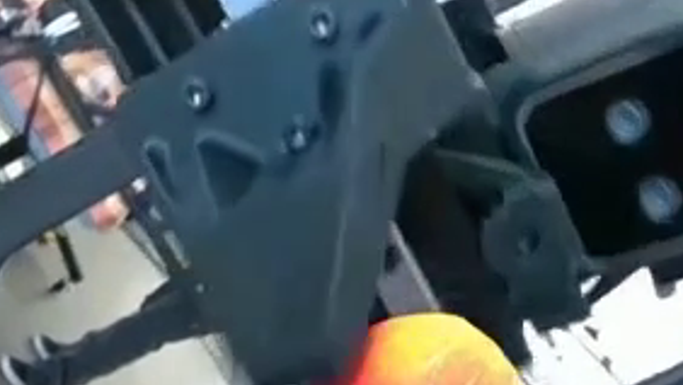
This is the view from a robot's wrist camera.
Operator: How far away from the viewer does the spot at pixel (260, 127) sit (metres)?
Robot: 0.137 metres
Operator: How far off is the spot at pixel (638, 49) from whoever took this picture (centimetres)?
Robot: 17.5 centimetres
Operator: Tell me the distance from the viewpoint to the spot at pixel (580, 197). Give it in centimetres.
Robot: 18.4 centimetres
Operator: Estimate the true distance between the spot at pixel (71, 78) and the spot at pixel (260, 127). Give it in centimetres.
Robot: 153.7 centimetres
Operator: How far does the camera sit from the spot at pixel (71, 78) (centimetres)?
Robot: 156.8 centimetres
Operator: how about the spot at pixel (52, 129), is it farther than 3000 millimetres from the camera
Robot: no
